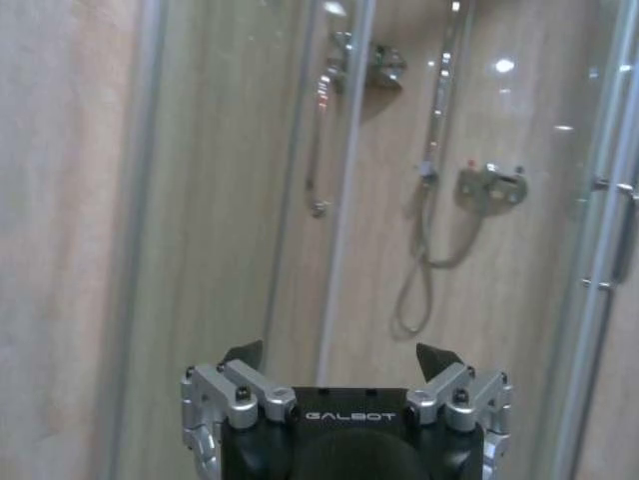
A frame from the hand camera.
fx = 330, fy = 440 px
**What's the depth to the surface at [95, 271] (centimetres)? Answer in JSON.**
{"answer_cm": 65}

**What's the distance to the surface at [282, 204] from the camera position (centimetres)? Answer in JSON.**
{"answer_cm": 108}

**Report the depth value at the surface at [344, 332]. (in centimetres) Answer in JSON.**
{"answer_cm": 130}

**The surface at [369, 258] — depth (centimetres)? Answer in JSON.**
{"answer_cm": 127}

**The surface at [99, 48] is how far from the camera (centimetres)? Answer in JSON.**
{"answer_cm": 59}

